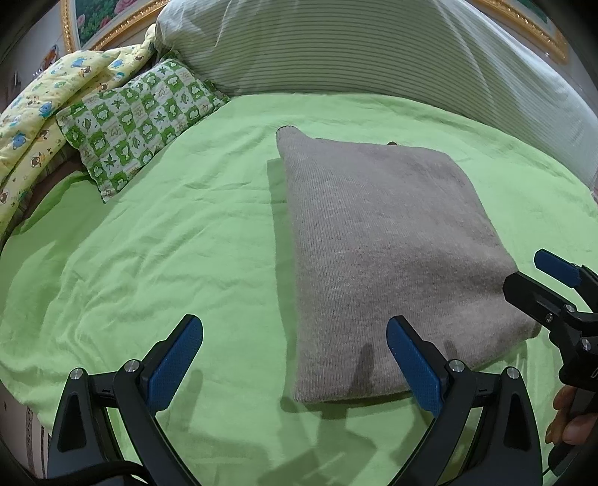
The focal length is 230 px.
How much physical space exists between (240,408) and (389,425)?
0.366ft

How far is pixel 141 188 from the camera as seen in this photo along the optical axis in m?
0.314

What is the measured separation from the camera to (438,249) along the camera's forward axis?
5.41 inches

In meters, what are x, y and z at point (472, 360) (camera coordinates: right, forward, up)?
(0.124, 0.113, -0.076)

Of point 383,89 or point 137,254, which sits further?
point 383,89

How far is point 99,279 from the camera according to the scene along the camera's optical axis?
0.705 ft

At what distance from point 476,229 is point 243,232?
226mm

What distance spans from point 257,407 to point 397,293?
0.128m

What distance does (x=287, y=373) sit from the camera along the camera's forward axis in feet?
0.516

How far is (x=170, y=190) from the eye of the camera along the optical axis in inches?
11.67

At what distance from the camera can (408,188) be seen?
0.571 feet

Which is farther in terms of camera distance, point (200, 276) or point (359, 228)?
point (200, 276)

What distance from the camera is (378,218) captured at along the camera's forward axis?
0.499ft

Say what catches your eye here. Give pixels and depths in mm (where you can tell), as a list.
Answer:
- green checked pillow (138, 116): 320 mm
- green bed sheet (168, 243): 239 mm
- yellow patterned quilt (40, 100)
- grey knitted sweater (385, 246): 141 mm
- large striped pillow (355, 52)

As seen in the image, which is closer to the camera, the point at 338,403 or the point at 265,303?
the point at 338,403

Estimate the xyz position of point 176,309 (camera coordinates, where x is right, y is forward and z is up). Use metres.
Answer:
(-0.111, 0.193, -0.055)

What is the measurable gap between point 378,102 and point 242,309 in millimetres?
395

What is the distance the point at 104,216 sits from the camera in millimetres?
290
